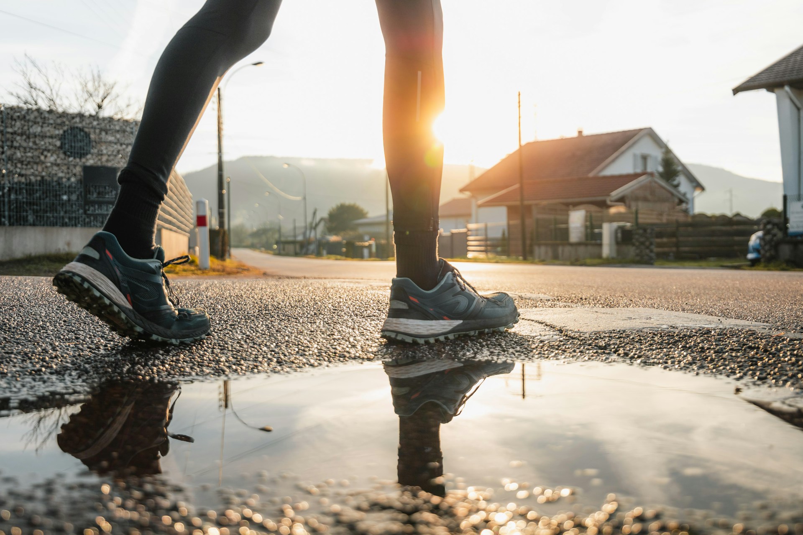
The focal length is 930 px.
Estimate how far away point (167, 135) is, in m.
1.68
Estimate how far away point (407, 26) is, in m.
1.75
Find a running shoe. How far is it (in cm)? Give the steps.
Pixel: (130, 292)
Edges: (72, 261), (205, 334)
Span in the image = √((205 - 72)² + (334 - 261)²) = 152 px
True span ≈ 27.2 cm
Distance from the camera = focal length × true span / span in the image = 930 × 27.2 / 152 = 166.4 cm
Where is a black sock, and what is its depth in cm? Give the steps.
Pixel: (134, 219)
Edges: (124, 171), (136, 257)
Span in the image = √((136 - 124)² + (257 - 171)²) = 87 px
True span ≈ 15.8 cm
Distance from the camera = focal length × true span / span in the image = 930 × 15.8 / 87 = 168.9 cm
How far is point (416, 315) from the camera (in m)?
1.73
